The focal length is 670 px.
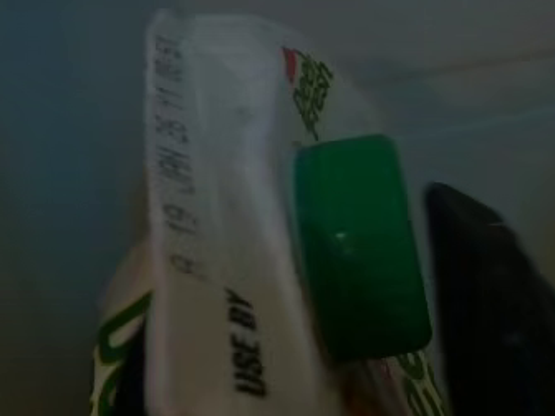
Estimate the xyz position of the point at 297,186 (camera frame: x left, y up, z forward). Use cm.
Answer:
(-0.3, 0.3, 8.5)

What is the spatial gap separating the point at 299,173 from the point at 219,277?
0.074 ft

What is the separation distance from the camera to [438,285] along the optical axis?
85 millimetres

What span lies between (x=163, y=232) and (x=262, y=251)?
0.037 ft

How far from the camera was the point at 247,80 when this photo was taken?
95 mm

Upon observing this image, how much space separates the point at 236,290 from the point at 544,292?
0.120ft

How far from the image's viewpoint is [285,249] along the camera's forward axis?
0.075 meters

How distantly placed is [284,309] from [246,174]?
0.057ft

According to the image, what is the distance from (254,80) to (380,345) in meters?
0.040

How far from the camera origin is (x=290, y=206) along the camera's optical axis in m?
0.082

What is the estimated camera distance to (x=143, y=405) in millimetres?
67

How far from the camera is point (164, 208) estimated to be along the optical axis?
72mm

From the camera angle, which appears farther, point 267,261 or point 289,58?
point 289,58

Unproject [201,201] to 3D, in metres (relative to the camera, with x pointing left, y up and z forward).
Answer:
(0.008, 0.001, 0.075)

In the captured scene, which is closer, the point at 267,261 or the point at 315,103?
the point at 267,261

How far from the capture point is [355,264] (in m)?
0.082

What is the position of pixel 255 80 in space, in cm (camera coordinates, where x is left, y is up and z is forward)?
(0.3, 1.8, 9.5)

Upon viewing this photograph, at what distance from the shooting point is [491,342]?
0.076 metres

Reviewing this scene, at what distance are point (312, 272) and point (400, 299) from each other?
0.039 feet

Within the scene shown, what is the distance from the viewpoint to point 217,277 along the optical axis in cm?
7.0
